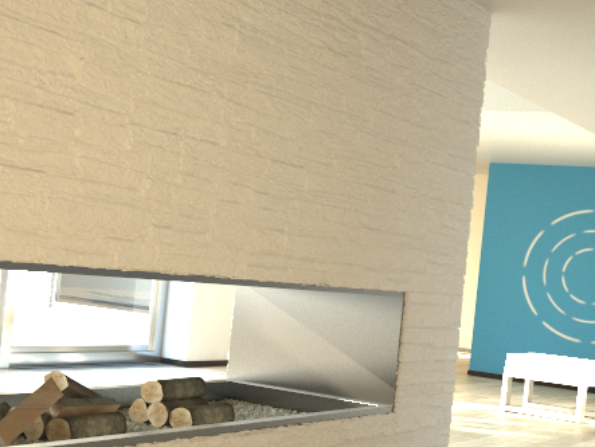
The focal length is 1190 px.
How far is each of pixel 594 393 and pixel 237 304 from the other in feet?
26.1

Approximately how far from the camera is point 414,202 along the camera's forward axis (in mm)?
4050

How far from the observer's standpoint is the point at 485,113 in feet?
29.2

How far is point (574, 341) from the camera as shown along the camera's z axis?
38.7 feet

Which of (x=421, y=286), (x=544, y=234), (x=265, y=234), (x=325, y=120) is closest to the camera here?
(x=265, y=234)

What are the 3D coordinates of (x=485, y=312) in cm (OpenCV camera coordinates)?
(192, 91, 1226)

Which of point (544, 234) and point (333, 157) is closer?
point (333, 157)

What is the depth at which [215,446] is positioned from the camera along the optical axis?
3084 mm

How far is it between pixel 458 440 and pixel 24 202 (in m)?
5.09

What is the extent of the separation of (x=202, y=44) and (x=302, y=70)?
0.49 meters

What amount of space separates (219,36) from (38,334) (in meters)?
6.15

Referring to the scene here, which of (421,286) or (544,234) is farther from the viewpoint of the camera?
(544,234)

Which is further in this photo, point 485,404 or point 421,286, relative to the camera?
point 485,404

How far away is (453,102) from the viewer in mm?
4271

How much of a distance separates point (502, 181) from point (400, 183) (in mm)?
8530

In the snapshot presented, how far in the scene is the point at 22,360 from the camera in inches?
336

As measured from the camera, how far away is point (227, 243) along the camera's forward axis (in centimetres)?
307

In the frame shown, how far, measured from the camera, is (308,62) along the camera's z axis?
11.0ft

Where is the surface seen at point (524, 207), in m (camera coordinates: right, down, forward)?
(2.29, -0.16, 12.15)

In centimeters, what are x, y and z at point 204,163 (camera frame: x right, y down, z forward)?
(-23, -15, 295)

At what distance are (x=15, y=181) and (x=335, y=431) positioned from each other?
1.62 metres

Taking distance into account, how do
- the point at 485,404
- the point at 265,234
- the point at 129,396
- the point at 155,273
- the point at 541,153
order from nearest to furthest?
the point at 155,273 → the point at 265,234 → the point at 129,396 → the point at 485,404 → the point at 541,153

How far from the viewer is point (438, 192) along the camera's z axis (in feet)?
13.8
